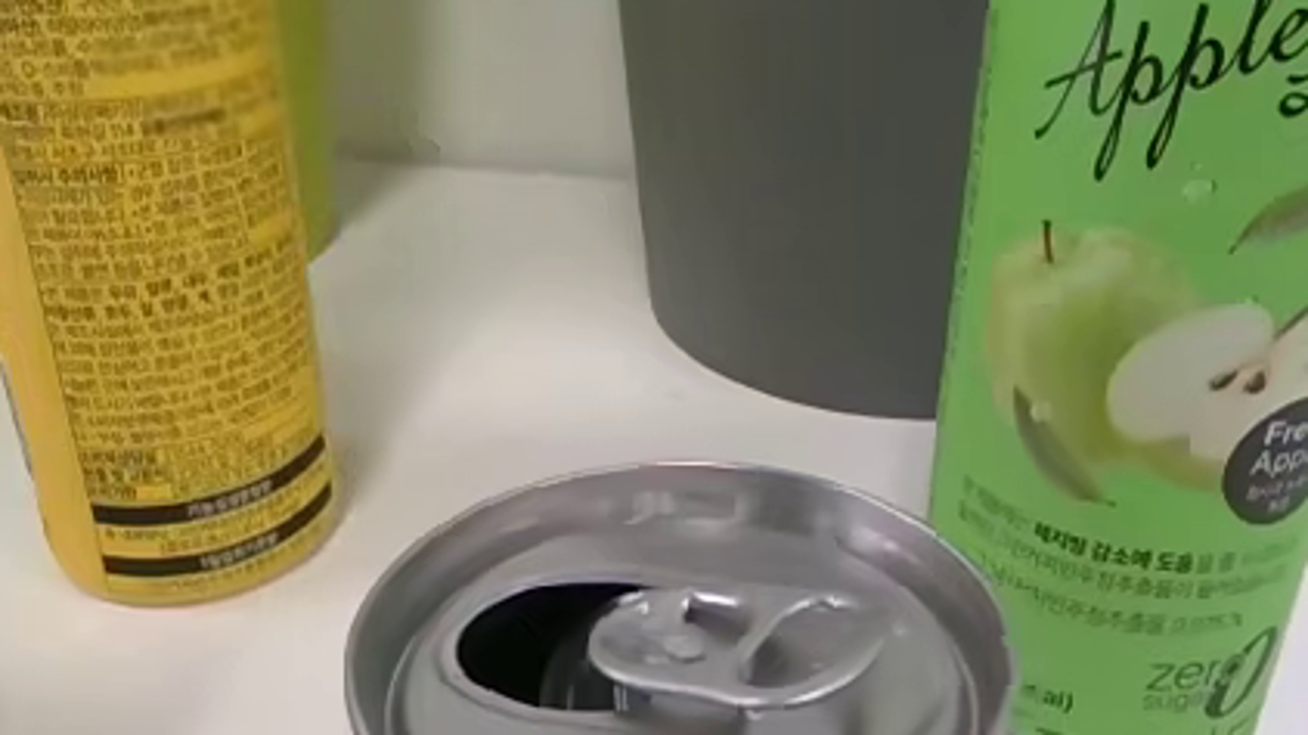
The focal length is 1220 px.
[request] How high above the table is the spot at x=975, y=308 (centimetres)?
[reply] The spot at x=975, y=308 is 9.2 centimetres above the table.
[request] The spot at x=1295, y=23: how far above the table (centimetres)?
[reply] The spot at x=1295, y=23 is 14.1 centimetres above the table.
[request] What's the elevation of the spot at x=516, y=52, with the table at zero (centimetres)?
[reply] Relative to the table, the height of the spot at x=516, y=52 is 4.9 centimetres.
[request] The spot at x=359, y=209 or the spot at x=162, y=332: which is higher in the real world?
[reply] The one that's higher is the spot at x=162, y=332.
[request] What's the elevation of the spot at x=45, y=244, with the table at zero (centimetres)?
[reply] Relative to the table, the height of the spot at x=45, y=244 is 8.6 centimetres.
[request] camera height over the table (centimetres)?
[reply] The lens's height over the table is 17.2 centimetres.
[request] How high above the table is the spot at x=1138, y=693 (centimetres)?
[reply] Measured up from the table, the spot at x=1138, y=693 is at 3.6 centimetres.
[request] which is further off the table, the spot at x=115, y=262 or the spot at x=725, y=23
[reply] The one that's higher is the spot at x=725, y=23.
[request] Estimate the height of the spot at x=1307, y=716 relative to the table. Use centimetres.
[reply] The spot at x=1307, y=716 is 0.0 centimetres above the table.
